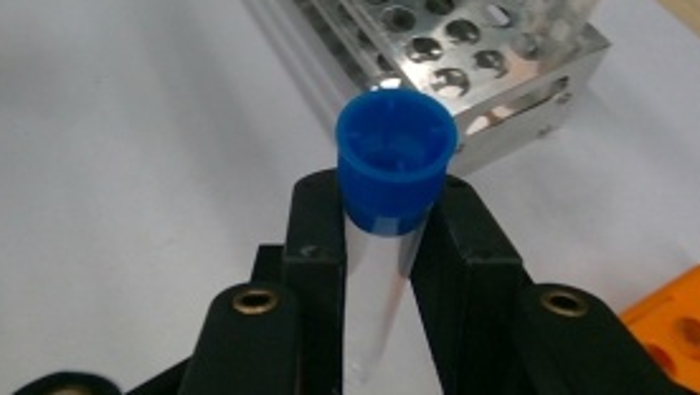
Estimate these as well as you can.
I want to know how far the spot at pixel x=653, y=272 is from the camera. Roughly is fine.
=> 12 inches
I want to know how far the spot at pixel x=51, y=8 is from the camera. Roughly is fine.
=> 15 inches
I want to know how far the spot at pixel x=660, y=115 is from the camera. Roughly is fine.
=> 14 inches
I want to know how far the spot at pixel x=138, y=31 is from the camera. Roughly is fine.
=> 15 inches
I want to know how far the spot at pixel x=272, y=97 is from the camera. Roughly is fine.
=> 14 inches
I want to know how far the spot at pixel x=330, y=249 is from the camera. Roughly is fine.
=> 3 inches
